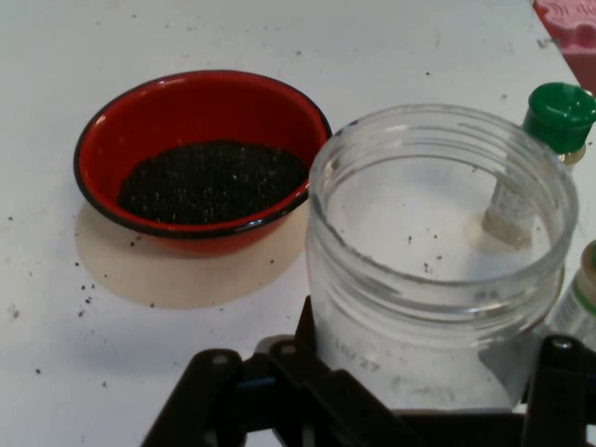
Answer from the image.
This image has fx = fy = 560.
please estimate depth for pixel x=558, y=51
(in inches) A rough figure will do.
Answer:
20 in.
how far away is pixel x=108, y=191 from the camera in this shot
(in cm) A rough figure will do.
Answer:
35 cm.
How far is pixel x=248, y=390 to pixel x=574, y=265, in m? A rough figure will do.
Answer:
0.29 m.
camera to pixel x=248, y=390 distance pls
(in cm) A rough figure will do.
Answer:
13 cm.
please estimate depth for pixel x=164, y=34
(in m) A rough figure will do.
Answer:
0.55 m.
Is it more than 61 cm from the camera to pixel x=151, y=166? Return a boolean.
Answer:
False
